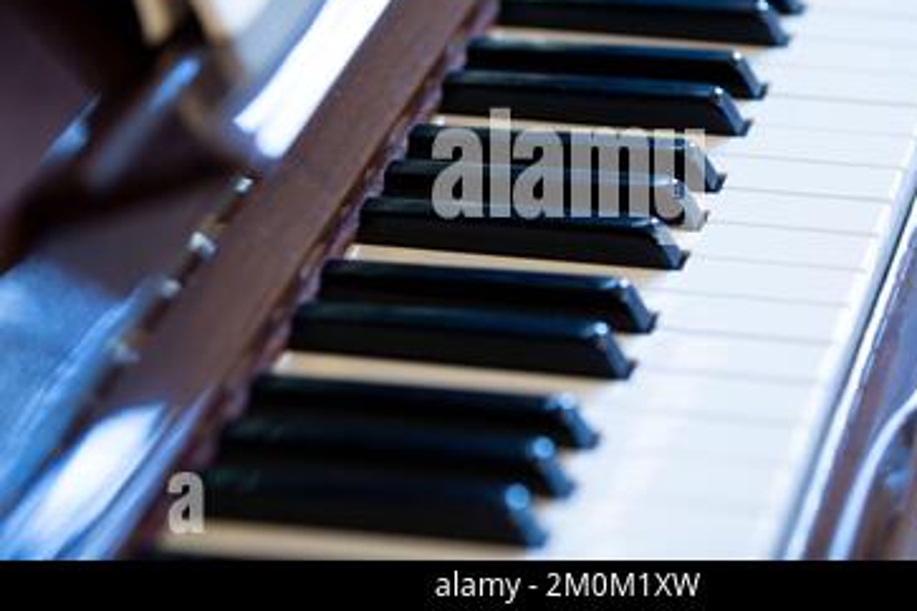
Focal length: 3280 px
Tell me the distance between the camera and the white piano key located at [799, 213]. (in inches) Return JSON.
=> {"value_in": 36.6}
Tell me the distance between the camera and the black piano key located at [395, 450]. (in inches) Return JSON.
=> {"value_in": 32.5}
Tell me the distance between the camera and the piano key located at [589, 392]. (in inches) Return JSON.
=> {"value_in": 33.7}
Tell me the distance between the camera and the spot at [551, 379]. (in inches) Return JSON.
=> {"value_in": 33.9}
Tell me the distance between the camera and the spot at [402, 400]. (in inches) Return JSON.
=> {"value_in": 33.3}
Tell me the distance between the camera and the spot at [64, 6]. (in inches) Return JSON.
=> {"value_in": 35.2}
